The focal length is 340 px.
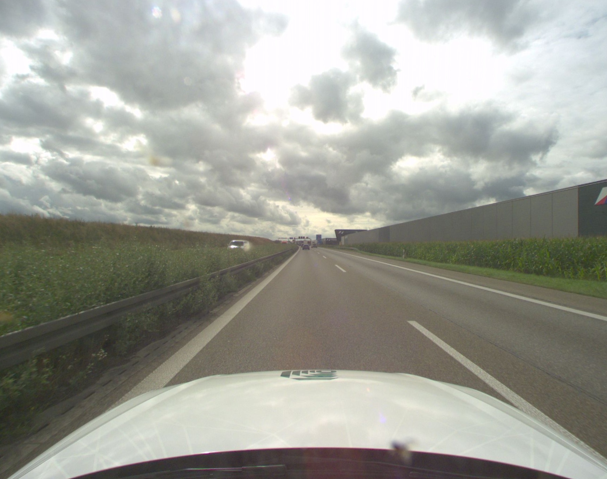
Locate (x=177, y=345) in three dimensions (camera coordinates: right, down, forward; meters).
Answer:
(-1.94, 1.61, 5.25)

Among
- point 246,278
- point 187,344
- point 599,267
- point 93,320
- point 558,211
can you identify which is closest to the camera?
point 93,320

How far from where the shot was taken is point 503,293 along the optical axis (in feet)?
32.9

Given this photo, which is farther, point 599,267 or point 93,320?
point 599,267

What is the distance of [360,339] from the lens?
5.45m

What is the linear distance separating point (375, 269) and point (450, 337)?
14.6 meters

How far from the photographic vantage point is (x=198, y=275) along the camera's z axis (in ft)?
26.8

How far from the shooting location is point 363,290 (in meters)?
11.0

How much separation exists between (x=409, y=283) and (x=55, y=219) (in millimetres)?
42167

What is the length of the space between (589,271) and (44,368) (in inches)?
768

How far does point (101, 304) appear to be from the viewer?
14.4 ft

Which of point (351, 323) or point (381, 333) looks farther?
point (351, 323)

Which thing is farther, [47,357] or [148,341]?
[148,341]

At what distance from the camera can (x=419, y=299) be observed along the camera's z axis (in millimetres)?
9172

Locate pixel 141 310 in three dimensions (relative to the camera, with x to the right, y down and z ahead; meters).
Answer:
(-2.55, 1.10, 5.37)

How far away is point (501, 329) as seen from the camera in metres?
5.92

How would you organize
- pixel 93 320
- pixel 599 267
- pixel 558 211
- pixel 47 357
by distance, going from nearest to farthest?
pixel 47 357 < pixel 93 320 < pixel 599 267 < pixel 558 211

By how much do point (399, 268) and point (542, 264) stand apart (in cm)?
745

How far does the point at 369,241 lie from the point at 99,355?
2659 inches

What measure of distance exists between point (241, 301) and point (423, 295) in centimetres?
515

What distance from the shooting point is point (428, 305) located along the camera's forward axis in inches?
328

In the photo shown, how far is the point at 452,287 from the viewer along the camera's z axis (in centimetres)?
1175

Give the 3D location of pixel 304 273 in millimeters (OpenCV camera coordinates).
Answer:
(60, 1760, 17971)
